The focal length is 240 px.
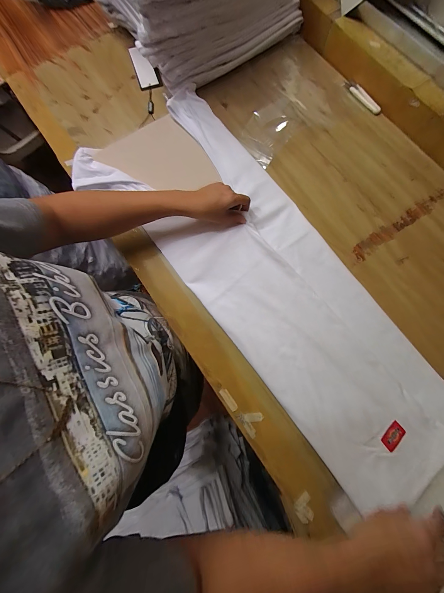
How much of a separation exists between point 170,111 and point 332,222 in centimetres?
40.2

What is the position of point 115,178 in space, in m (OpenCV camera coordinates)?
(-0.195, -0.227, 0.452)

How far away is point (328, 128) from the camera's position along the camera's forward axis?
46.0cm

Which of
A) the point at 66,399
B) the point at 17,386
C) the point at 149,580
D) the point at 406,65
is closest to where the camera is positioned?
the point at 17,386

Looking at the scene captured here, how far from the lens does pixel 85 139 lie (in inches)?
19.49

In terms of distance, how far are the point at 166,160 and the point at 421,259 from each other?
52.6 centimetres

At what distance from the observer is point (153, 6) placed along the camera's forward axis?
0.338 meters

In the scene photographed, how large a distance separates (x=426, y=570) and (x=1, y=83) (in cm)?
107.2

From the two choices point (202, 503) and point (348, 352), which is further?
point (202, 503)

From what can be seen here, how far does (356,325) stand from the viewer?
39.7 centimetres

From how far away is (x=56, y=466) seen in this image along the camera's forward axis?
0.623 feet

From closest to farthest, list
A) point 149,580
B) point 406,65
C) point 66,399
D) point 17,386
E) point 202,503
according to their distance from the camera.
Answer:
point 17,386
point 66,399
point 149,580
point 406,65
point 202,503

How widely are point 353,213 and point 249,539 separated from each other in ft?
1.642

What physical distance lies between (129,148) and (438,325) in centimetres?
66.5

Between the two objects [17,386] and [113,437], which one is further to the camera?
[113,437]

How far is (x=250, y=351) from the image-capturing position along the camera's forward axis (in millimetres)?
414

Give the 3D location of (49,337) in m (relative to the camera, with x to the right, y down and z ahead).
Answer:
(-0.135, 0.029, 0.214)

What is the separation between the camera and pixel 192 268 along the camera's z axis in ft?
1.415

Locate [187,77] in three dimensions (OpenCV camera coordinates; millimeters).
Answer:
(-68, -449, 453)

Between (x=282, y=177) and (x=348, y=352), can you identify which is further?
(x=282, y=177)

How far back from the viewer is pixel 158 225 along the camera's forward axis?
1.458 ft

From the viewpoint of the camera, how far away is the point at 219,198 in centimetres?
38.1

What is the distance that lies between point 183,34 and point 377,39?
1.266ft
